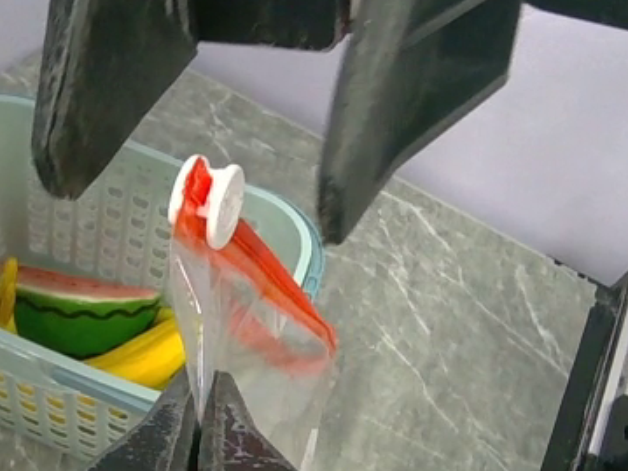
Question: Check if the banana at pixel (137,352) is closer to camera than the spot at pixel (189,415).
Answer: no

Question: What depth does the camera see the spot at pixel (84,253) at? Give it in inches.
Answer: approx. 22.9 in

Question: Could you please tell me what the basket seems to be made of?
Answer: The basket seems to be made of plastic.

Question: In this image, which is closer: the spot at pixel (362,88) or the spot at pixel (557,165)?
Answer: the spot at pixel (362,88)

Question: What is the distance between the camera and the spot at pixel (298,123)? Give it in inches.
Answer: approx. 33.9 in

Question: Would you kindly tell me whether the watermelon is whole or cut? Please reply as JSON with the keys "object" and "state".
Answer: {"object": "watermelon", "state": "cut"}

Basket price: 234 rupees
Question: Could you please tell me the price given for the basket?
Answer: The price given for the basket is 234 rupees.

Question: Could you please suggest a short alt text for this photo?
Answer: A black gripper above a clear bag with a red strip, beside a basket of fruit on a grey marbled surface.

